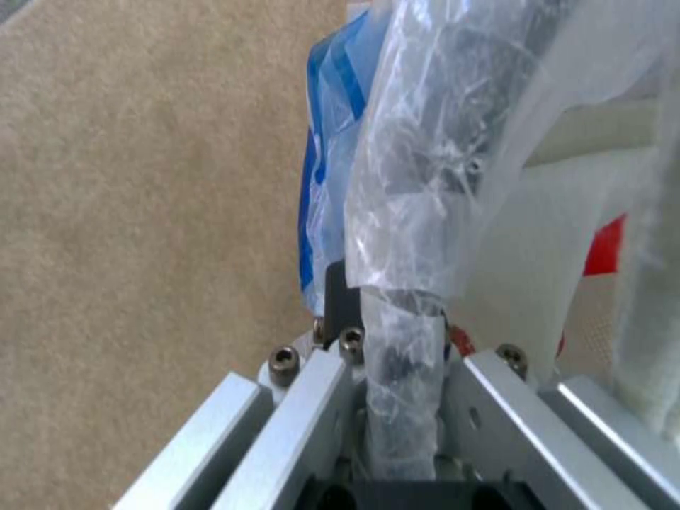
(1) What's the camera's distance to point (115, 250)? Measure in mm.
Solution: 371
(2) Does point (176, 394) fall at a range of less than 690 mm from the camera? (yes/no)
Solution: Yes
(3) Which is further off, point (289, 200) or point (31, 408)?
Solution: point (289, 200)
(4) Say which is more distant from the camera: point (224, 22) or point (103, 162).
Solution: point (224, 22)
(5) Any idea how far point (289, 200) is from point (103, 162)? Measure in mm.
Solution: 214
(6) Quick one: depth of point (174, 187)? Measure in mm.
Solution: 408
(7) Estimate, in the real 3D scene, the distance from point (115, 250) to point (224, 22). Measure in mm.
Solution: 280
